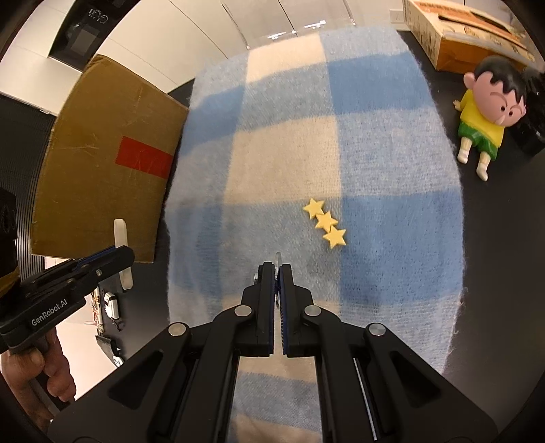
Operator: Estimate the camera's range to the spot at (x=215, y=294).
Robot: approx. 0.248 meters
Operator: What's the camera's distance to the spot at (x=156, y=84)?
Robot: approx. 1.067 meters
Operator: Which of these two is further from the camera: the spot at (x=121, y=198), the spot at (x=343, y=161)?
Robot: the spot at (x=121, y=198)
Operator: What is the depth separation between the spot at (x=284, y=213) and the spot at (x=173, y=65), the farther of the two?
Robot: approx. 0.707 meters
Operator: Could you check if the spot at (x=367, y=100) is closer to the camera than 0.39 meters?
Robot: yep
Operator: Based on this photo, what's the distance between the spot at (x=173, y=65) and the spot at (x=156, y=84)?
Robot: approx. 0.236 meters
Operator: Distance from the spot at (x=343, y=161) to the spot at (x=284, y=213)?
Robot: approx. 0.084 meters
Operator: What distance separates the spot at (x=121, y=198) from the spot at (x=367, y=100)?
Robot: approx. 0.353 meters
